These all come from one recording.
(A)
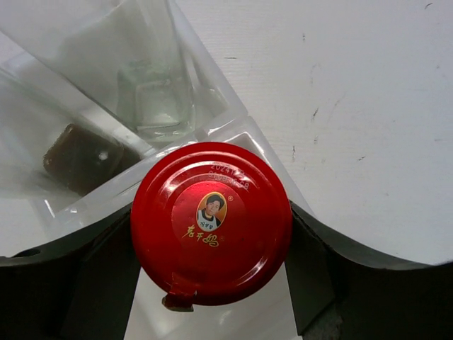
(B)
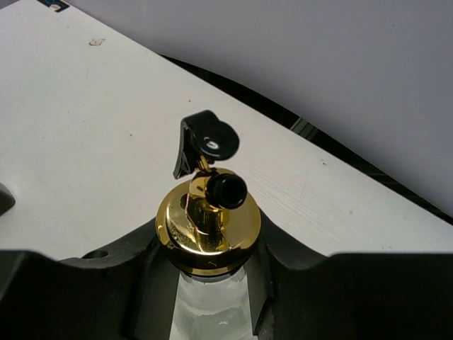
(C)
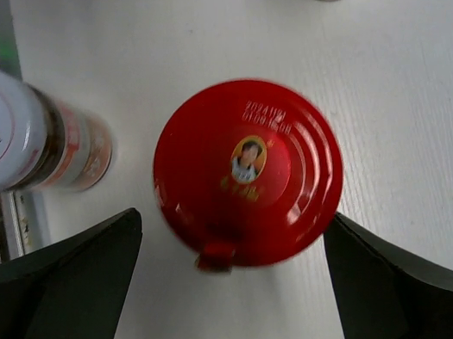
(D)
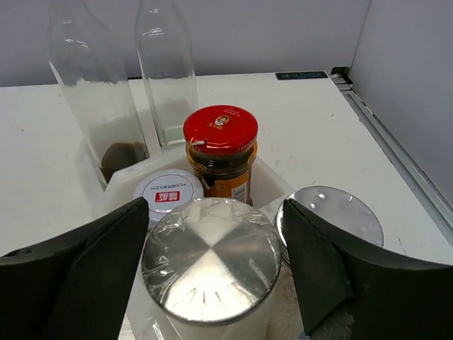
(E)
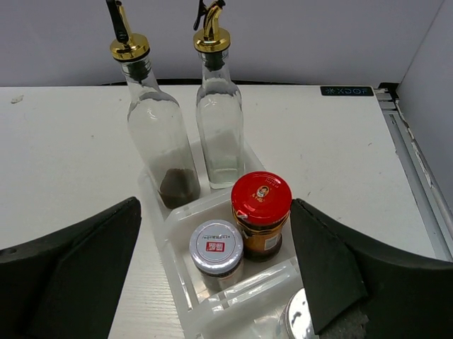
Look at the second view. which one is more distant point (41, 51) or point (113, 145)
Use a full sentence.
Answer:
Of point (41, 51) and point (113, 145), the one sitting further away is point (41, 51).
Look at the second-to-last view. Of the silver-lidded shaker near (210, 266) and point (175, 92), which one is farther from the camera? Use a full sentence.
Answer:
Of point (175, 92) and the silver-lidded shaker near (210, 266), the one farther from the camera is point (175, 92).
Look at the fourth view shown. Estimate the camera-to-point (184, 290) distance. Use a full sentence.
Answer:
In camera coordinates, point (184, 290) has a depth of 11.2 cm.
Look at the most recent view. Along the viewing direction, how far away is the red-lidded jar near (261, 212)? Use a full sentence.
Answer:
The red-lidded jar near (261, 212) appears at a camera distance of 28.6 cm.
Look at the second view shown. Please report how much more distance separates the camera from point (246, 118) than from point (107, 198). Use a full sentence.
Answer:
Behind point (107, 198), at a greater camera distance, sits point (246, 118), by 7.1 cm.
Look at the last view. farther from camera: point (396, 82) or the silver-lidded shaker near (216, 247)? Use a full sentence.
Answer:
Of point (396, 82) and the silver-lidded shaker near (216, 247), the more remote from the camera is point (396, 82).
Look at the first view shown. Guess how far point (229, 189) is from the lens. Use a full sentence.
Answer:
Point (229, 189) has a depth from the camera of 11.3 cm.
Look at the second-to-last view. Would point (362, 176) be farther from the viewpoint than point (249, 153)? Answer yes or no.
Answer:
Yes.
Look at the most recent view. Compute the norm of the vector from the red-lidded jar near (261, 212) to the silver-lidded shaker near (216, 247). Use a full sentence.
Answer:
The red-lidded jar near (261, 212) and the silver-lidded shaker near (216, 247) are 6.7 cm apart.
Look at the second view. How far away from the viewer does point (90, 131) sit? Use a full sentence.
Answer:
Along the camera's viewing axis, point (90, 131) is 44.4 cm out.
